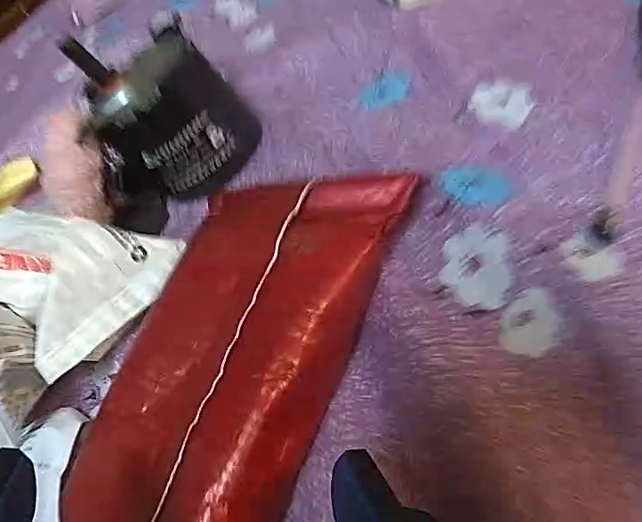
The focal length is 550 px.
Input: How far apart are pixel (378, 380) and pixel (39, 18) in real space, point to point? [cm] Roughly is fine. Return JSON.
Output: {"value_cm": 64}
Input: Compute the depth of pixel (443, 380) in camera coordinates. [cm] Roughly is fine. Return JSON.
Output: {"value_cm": 15}
Input: Okay, how far behind pixel (629, 486) does pixel (378, 380) sit? [cm] Roughly is fine. Return JSON.
Output: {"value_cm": 5}
Input: How much distance separates the camera from pixel (39, 18)? [cm] Roughly is fine. Return JSON.
Output: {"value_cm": 57}
Input: I need to know: is pixel (361, 145) over 40 centimeters from the camera? Return JSON.
Output: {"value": false}
